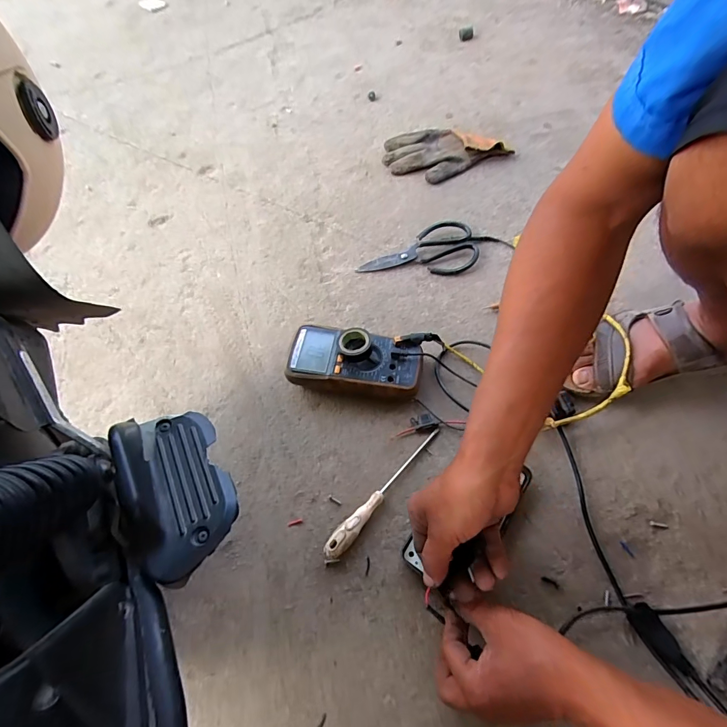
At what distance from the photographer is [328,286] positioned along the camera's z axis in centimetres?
71.1

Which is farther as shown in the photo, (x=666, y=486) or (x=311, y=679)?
(x=666, y=486)

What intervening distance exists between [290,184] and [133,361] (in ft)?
1.586

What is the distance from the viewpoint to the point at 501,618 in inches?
13.70

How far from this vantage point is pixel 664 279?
608mm

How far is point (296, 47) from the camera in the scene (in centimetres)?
110.3

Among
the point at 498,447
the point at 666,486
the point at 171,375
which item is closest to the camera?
the point at 498,447

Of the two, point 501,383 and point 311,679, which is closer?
point 501,383

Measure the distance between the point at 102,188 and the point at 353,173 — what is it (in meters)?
0.546

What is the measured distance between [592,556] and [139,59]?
1.500 metres

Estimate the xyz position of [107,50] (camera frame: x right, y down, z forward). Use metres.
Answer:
(-0.708, -0.864, 1.112)

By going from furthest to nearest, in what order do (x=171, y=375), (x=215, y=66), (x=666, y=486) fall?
(x=215, y=66)
(x=171, y=375)
(x=666, y=486)

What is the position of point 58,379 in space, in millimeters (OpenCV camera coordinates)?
(-486, 25, 641)

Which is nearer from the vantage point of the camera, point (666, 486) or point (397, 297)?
point (666, 486)

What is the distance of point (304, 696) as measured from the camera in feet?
1.367

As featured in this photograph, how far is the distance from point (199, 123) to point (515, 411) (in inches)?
40.37

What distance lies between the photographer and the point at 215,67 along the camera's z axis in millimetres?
1071

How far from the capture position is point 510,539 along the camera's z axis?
475 millimetres

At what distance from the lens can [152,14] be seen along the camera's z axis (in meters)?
1.134

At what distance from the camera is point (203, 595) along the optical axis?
0.470 meters

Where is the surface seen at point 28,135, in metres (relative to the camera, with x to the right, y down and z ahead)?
(-0.268, -0.182, 0.322)

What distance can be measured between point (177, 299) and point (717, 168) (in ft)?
2.377

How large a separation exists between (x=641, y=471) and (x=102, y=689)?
563 mm
